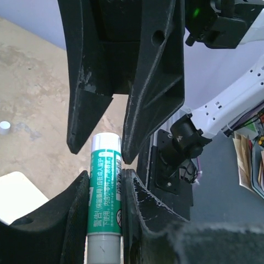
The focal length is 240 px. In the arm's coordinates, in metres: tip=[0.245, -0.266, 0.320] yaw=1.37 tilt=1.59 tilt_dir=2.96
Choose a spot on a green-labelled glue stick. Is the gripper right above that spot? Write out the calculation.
Green-labelled glue stick: at (105, 189)
Where the gripper would land: (109, 172)
Offset right in the picture ~ -0.005 m
Offset up in the picture ~ -0.018 m
Picture right, in the arm's axes = (cos(yaw), sin(yaw)) = (cos(1.37), sin(1.37)) = (0.199, 0.980)
Picture up, in the arm's axes = (-sin(yaw), cos(yaw)) = (-0.980, 0.199)
Move = offset right * picture right + offset up * picture up = -0.005 * (0.199, 0.980) + (-0.018) * (-0.980, 0.199) = (0.017, -0.008) m
Goal = tip + move = (0.245, -0.266) + (0.017, -0.008) = (0.262, -0.274) m
Length of the move = sqrt(0.017**2 + (-0.008)**2) = 0.019 m
Lined up (within 0.02 m)? 0.019 < 0.02, so yes
